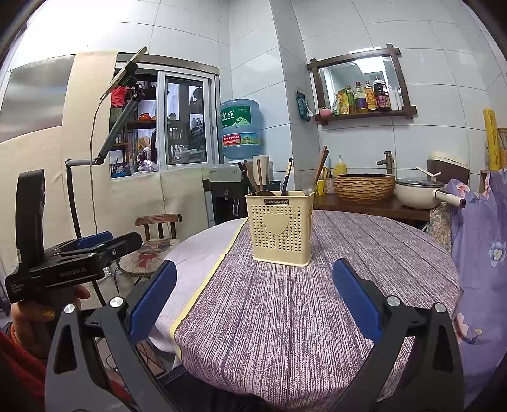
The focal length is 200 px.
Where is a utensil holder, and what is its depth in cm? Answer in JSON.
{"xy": [279, 221], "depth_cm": 39.2}
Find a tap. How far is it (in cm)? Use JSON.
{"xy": [388, 160], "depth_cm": 97.7}
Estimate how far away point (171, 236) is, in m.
0.99
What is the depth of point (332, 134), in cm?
129.1
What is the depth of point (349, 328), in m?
0.20
